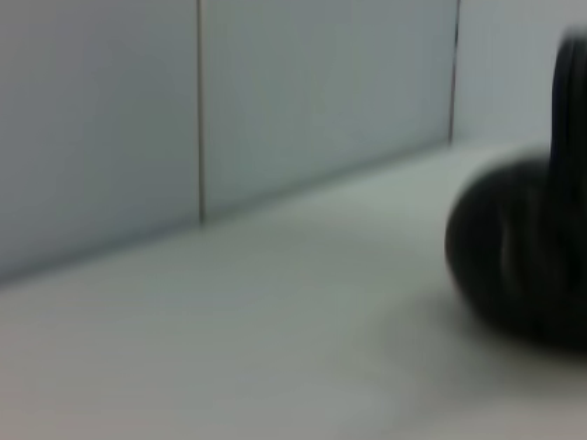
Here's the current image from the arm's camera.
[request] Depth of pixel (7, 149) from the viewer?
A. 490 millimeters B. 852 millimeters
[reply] A
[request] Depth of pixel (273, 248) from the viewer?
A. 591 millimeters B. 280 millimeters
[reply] A
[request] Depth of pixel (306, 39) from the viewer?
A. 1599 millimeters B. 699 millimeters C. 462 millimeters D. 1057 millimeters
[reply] B
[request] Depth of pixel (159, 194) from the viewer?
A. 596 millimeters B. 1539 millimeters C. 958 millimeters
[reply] A
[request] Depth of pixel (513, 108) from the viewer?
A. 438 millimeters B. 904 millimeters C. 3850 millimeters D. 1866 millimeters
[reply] B
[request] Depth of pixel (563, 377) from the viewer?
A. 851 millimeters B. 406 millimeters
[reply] B
